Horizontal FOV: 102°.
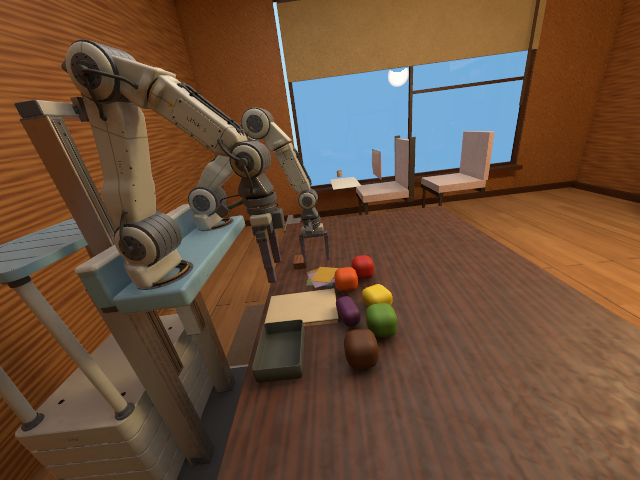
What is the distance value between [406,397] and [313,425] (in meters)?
0.227

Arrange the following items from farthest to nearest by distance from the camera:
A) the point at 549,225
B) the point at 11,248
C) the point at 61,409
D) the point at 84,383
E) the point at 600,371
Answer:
the point at 549,225 > the point at 84,383 > the point at 61,409 > the point at 11,248 > the point at 600,371

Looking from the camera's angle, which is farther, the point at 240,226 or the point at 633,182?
the point at 633,182

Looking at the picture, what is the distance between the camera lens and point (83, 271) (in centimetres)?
56.4

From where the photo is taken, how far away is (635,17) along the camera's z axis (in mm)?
3178

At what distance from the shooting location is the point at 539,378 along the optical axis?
0.620 meters

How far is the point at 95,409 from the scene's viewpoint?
830 millimetres

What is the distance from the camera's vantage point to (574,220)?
3.052 meters

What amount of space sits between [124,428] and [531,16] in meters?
5.283

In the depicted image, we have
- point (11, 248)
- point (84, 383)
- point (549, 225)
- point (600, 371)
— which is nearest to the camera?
point (600, 371)

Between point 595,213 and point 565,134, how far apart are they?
1.489 metres

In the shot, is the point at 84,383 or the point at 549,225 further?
the point at 549,225

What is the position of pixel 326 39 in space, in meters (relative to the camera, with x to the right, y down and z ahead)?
(0.083, -2.547, 3.291)

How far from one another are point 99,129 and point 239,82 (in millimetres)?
3661

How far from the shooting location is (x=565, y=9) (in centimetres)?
328.8

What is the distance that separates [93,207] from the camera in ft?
2.136

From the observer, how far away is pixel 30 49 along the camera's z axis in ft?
4.760

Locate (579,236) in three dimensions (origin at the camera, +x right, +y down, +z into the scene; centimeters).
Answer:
(270.2, -3.6, 269.8)

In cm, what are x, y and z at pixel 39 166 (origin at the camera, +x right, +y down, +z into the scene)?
(-154.3, -40.4, 142.6)

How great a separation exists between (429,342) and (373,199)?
230.4cm

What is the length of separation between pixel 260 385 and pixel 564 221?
3905 mm

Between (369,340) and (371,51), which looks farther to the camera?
(371,51)

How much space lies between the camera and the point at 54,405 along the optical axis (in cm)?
86.5
